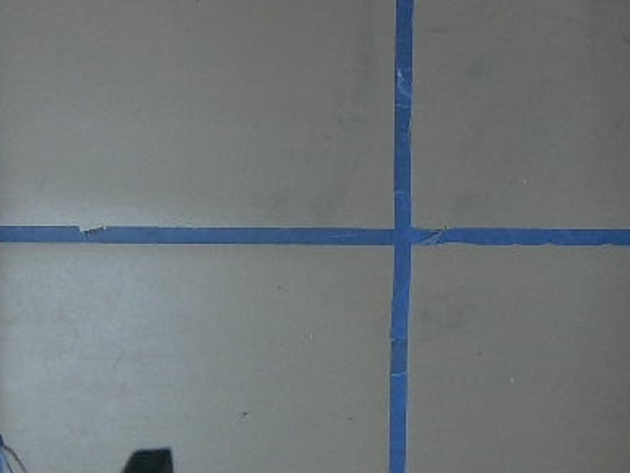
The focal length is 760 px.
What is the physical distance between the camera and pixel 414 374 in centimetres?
46.4

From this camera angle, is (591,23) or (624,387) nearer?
(591,23)

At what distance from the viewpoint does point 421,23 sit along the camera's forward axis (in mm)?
426

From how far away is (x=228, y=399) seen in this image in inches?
18.48

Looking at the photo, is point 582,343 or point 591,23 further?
point 582,343

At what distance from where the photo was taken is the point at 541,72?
42.9 cm

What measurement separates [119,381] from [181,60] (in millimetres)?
196

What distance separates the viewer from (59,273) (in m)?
0.458

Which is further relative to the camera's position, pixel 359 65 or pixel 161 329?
pixel 161 329

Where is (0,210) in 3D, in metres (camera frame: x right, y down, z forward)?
(-0.185, -0.016, 0.452)

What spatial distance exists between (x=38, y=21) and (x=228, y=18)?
109 millimetres

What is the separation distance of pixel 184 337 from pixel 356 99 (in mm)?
176

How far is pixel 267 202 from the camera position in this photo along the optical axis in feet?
1.467

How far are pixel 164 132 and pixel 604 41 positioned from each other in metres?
0.261

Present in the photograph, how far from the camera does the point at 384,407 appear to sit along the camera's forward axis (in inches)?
18.43

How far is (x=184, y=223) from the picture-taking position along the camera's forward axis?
0.450m

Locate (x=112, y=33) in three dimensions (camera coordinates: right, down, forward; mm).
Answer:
(-116, -117, 432)

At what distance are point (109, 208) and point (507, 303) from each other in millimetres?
244

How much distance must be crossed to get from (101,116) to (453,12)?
8.36 inches

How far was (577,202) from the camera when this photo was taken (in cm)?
44.2

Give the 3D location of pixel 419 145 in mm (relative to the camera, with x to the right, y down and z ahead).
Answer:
(61, -53, 439)
